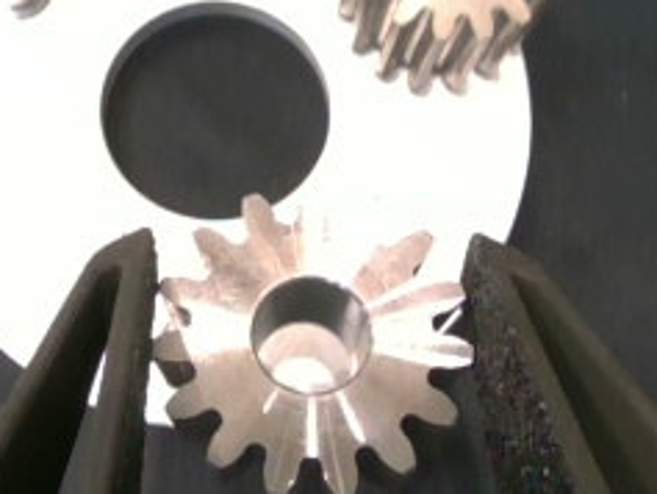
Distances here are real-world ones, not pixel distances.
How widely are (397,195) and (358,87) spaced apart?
25mm

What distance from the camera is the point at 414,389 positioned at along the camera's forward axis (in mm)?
118

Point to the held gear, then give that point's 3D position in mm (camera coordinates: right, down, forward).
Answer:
(311, 348), at (-3, 14, 125)

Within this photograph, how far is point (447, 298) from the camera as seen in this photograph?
121mm

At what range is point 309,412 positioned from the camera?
0.114 m

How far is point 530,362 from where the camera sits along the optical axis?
98mm

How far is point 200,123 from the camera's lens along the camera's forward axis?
20.3 centimetres

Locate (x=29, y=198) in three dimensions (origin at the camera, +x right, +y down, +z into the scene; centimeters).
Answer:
(-6.5, -1.1, 19.0)

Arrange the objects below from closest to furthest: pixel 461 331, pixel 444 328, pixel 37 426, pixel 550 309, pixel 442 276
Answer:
pixel 37 426 → pixel 550 309 → pixel 444 328 → pixel 461 331 → pixel 442 276

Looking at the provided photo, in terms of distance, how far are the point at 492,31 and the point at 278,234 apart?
7.4 centimetres

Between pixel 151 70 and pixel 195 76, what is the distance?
10 mm

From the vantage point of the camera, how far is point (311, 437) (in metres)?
0.114

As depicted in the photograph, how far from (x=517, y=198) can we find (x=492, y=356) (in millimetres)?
96

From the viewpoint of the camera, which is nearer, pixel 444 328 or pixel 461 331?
pixel 444 328

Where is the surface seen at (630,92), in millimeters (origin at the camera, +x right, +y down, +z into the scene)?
(68, -35, 215)

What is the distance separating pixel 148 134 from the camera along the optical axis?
0.201 meters

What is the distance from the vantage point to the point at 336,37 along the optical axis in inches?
7.99

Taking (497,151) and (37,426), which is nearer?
(37,426)
